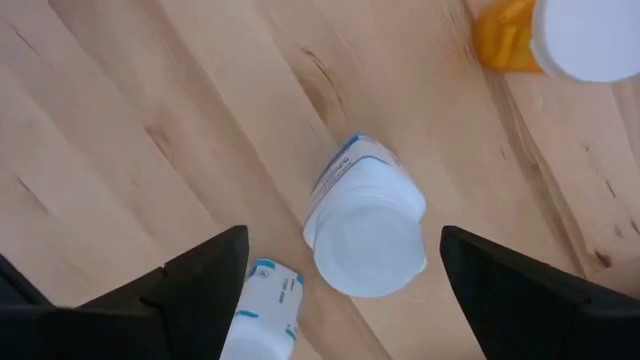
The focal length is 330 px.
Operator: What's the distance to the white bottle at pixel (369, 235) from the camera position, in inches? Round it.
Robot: It's 5 inches away.
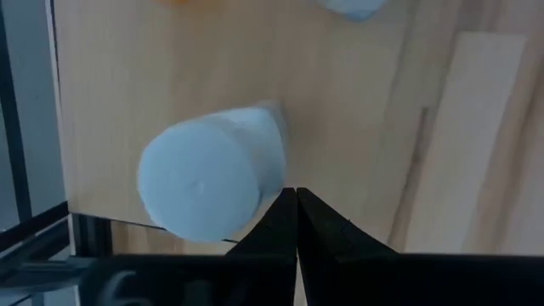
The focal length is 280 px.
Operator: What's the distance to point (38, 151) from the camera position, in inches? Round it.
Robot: It's 44 inches away.
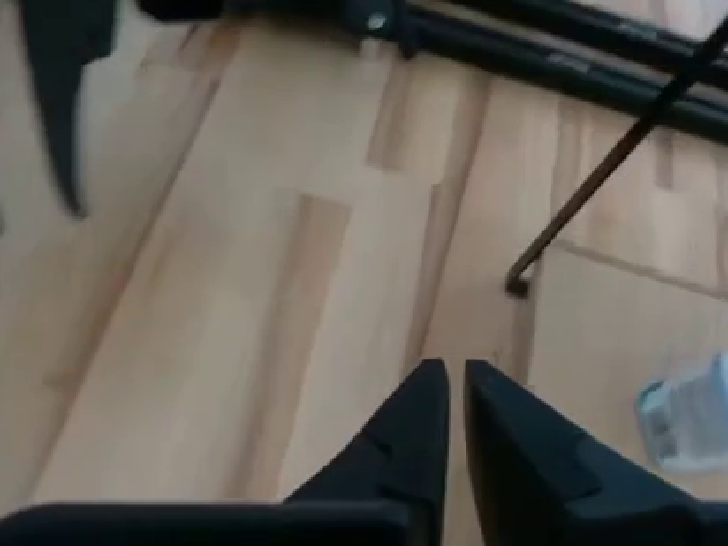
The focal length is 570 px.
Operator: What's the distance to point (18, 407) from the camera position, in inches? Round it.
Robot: It's 10 inches away.
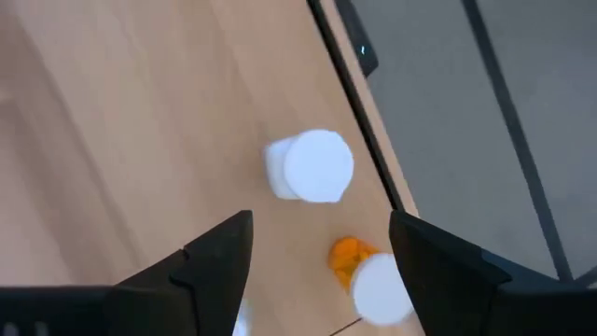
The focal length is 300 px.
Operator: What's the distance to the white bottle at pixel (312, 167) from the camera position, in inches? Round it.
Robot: It's 6 inches away.
